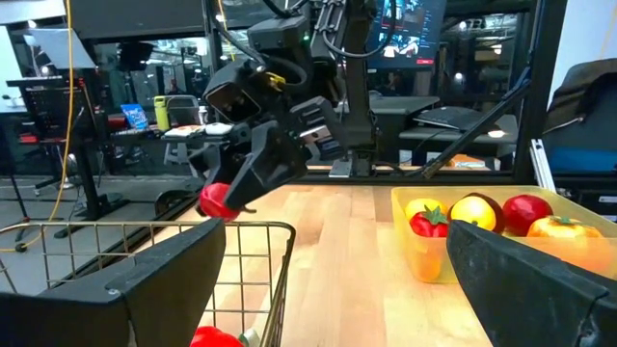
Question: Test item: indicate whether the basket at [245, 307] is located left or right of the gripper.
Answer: left

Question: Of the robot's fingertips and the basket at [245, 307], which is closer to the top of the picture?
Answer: The robot's fingertips.

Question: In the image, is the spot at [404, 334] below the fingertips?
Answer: Yep.

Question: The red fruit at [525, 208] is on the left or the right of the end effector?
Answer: right

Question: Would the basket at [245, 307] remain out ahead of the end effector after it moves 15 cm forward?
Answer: Yep.

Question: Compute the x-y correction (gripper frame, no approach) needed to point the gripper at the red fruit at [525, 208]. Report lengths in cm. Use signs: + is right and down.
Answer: 26.5, 11.9

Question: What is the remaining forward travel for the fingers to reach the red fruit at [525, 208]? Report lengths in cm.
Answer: 26.6

